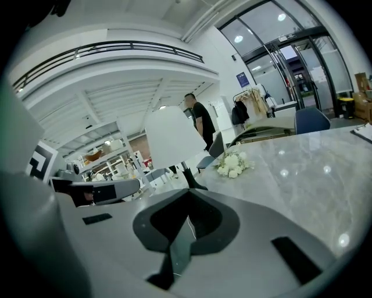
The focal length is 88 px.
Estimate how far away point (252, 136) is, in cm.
173.7
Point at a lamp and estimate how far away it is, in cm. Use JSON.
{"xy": [172, 140], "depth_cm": 24.7}
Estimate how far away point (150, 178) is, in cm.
190.2
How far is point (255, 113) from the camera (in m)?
2.222
